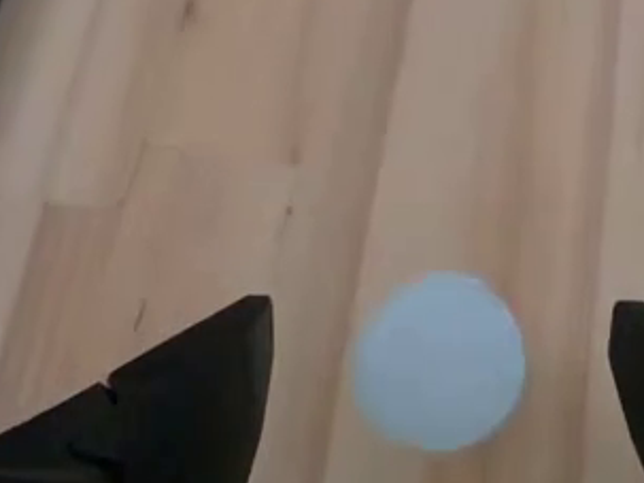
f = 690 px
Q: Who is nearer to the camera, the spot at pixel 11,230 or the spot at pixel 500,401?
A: I'd say the spot at pixel 500,401.
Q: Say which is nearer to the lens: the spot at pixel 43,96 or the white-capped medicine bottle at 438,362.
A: The white-capped medicine bottle at 438,362 is closer.
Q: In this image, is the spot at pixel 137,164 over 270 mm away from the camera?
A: No
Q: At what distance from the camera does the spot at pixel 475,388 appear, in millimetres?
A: Somewhere near 96 mm.
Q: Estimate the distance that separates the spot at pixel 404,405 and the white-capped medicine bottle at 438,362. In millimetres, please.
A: Best guess: 8 mm.
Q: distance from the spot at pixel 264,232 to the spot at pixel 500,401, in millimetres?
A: Somewhere around 92 mm.
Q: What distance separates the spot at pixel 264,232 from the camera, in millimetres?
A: It's about 175 mm away.
